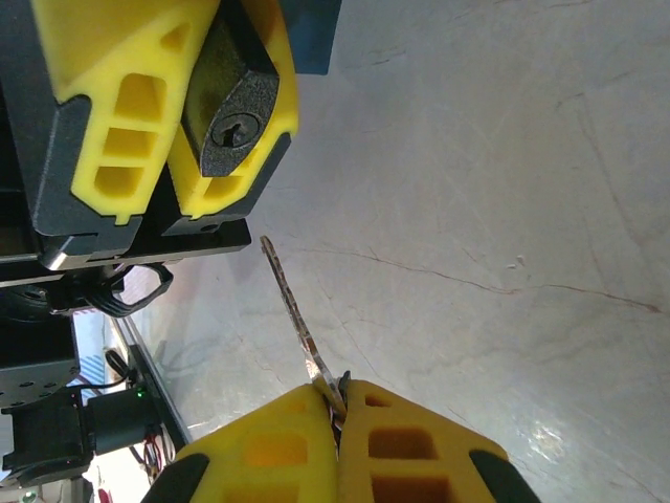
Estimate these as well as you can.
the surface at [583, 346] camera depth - 4.4 inches
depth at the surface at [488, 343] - 5.3 inches
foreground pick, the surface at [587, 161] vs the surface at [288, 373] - the surface at [587, 161]
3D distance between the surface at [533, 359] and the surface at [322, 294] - 4.2 inches
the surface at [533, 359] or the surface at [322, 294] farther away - the surface at [322, 294]
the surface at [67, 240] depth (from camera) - 4.1 inches
